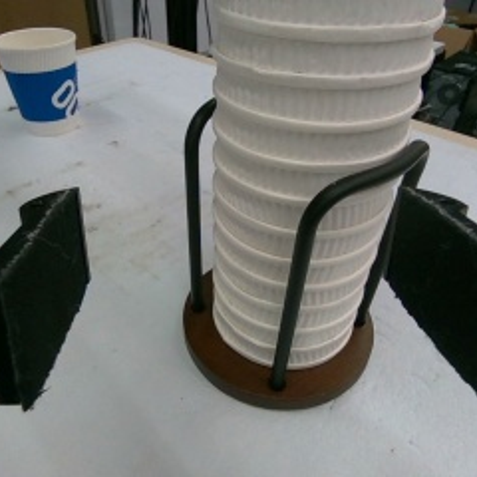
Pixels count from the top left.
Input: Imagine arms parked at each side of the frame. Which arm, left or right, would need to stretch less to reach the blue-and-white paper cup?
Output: left
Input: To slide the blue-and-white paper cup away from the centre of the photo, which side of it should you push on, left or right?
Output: right
